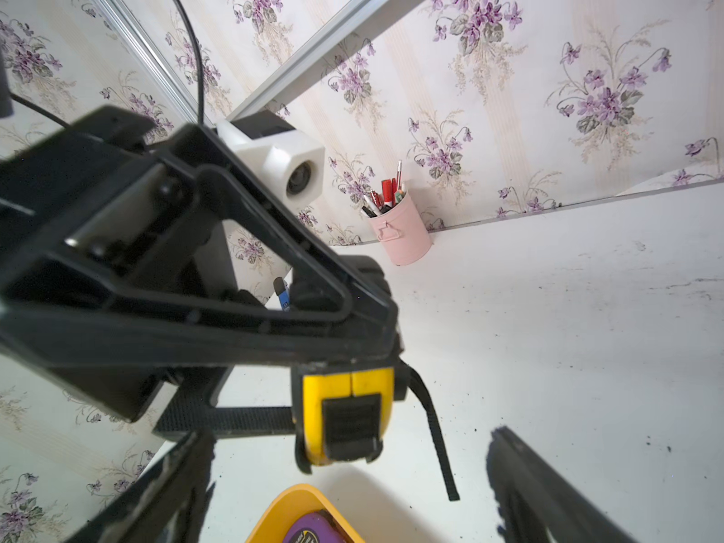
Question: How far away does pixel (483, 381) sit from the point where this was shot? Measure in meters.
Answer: I'd say 0.368 meters.

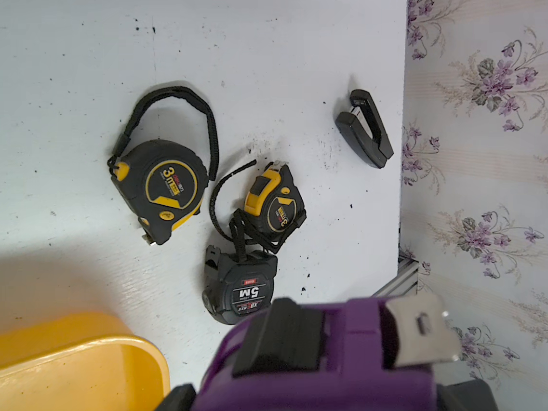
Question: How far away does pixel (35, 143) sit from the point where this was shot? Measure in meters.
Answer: I'd say 0.237 meters.

